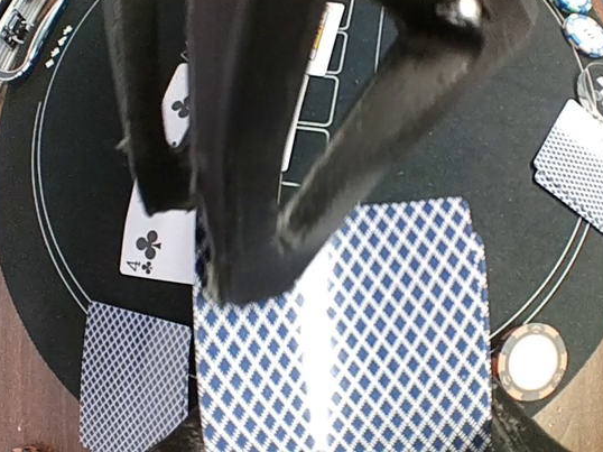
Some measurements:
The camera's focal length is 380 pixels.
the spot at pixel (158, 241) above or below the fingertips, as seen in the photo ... above
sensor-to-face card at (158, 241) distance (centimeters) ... 17.6
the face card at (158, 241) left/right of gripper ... left
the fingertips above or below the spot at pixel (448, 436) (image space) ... above
